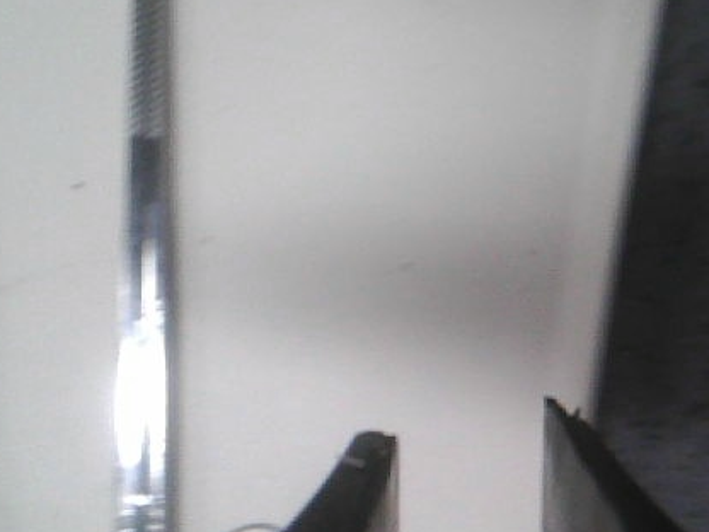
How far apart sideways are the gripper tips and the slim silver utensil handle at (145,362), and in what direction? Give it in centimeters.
Left 8 centimeters
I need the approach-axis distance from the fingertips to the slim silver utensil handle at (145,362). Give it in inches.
3 inches
